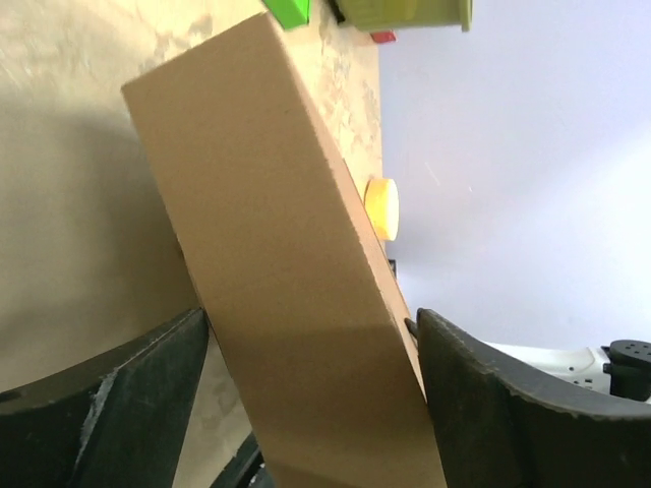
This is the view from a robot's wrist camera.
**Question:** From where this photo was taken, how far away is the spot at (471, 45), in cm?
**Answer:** I'd estimate 73.5cm.

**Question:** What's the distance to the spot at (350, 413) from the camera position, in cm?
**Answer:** Depth: 13.3cm.

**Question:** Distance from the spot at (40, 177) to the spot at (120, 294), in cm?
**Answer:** My estimate is 7.3cm.

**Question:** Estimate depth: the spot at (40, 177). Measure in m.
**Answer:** The spot at (40, 177) sits about 0.177m away.

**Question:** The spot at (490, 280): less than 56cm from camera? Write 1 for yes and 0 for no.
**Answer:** 0

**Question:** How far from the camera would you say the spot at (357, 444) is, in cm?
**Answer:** The depth is 13.4cm.

